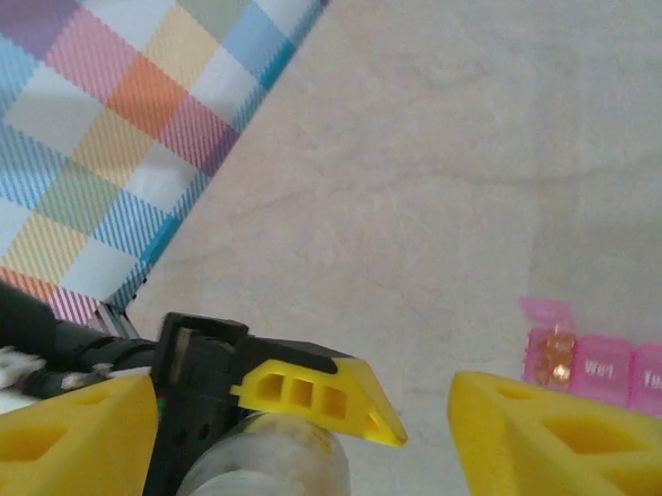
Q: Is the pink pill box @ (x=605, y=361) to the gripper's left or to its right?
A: For the pink pill box @ (x=605, y=361), it's right.
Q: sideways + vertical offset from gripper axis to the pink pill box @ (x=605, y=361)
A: Move the gripper 0.182 meters right and 0.113 meters down.
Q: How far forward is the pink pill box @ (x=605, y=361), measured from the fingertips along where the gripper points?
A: Approximately 0.134 meters.
